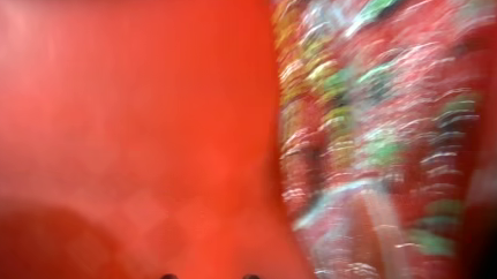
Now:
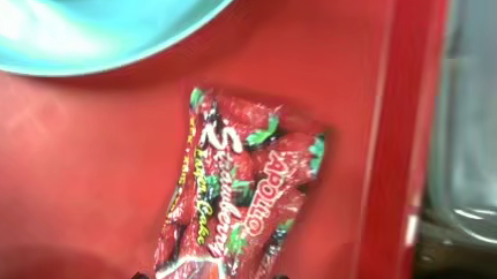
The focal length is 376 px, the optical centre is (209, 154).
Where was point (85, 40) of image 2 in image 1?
out of view
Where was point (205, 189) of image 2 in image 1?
moved
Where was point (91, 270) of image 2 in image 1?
[66, 226]
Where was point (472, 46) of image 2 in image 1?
out of view
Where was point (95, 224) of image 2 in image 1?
[67, 168]
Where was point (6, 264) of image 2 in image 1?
out of view
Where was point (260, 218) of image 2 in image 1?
moved
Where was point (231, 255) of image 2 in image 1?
moved
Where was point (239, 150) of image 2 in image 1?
moved
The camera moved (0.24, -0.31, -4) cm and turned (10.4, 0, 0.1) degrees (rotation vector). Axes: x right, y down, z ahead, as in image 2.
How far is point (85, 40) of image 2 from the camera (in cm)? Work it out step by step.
Match in image 1: out of view, so can't triangulate
Depth by eye ≈ 15.4 cm
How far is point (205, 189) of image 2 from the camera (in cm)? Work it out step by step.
Match in image 1: it moved, so can't triangulate
Depth by eye ≈ 14.5 cm
